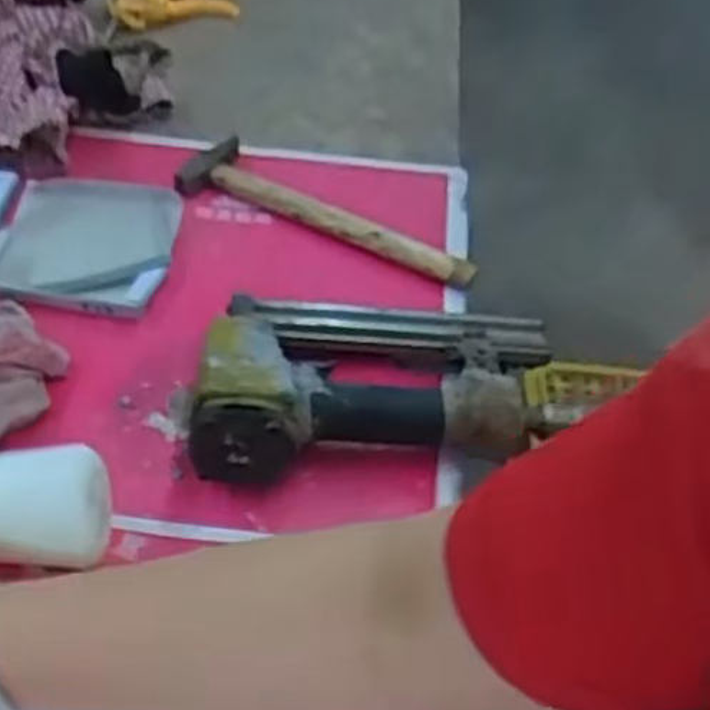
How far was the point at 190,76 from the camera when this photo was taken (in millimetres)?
964

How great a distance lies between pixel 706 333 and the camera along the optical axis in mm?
257

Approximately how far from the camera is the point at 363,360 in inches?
25.90

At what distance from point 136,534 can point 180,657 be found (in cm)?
21.2

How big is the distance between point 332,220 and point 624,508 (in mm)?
543

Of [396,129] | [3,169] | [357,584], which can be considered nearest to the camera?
[357,584]

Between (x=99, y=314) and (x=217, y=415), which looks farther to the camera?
(x=99, y=314)

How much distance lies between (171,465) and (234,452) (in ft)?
0.192

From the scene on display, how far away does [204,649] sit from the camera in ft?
1.144

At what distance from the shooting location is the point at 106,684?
1.171 feet

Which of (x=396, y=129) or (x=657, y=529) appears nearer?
(x=657, y=529)

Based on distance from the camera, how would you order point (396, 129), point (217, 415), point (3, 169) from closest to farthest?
point (217, 415) < point (3, 169) < point (396, 129)

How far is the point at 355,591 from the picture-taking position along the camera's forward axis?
0.346m

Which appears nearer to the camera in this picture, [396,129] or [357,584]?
[357,584]

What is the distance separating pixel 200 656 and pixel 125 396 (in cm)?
30.7

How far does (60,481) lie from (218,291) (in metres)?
0.252

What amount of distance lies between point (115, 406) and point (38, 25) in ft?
1.474

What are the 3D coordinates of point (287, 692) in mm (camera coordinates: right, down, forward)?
(-23, 119, 339)

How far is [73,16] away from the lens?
94.3 centimetres

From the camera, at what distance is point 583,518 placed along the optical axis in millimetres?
276

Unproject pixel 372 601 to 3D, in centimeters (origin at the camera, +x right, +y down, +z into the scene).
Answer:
(0.6, 8.6, 34.2)

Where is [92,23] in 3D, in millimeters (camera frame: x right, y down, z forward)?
(-245, -299, 956)

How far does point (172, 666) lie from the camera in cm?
35.0
